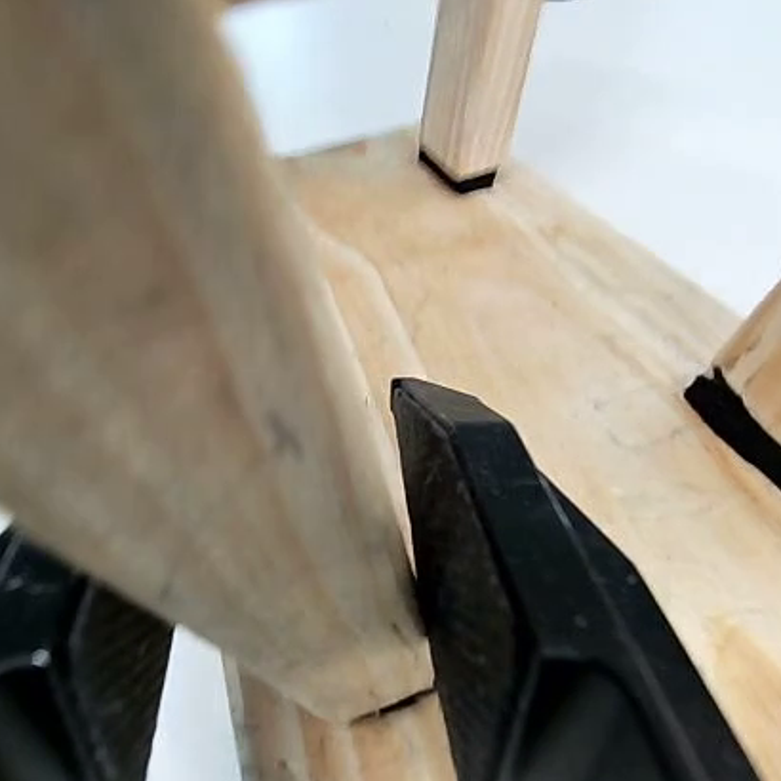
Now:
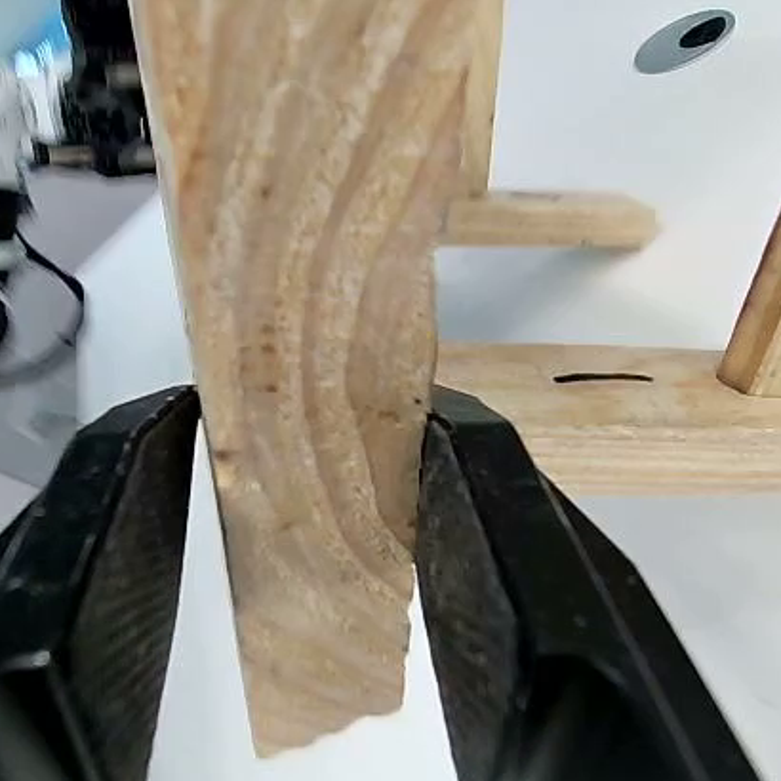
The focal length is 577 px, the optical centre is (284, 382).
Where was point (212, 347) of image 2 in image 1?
moved
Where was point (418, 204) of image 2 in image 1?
moved
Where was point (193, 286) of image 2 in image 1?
moved
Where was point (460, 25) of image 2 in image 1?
moved
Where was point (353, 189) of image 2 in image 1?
moved
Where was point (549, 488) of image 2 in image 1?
on the gripper
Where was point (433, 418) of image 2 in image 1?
on the gripper
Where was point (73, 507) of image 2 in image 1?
on the gripper
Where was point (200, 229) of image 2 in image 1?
moved
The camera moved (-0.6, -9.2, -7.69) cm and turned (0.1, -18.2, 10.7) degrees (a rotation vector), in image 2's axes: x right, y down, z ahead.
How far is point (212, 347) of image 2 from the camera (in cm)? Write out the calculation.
In image 1: it moved, so can't triangulate
Depth by eye ≈ 7.4 cm
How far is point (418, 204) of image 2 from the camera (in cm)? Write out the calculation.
In image 1: it moved, so can't triangulate
Depth by eye ≈ 7.0 cm
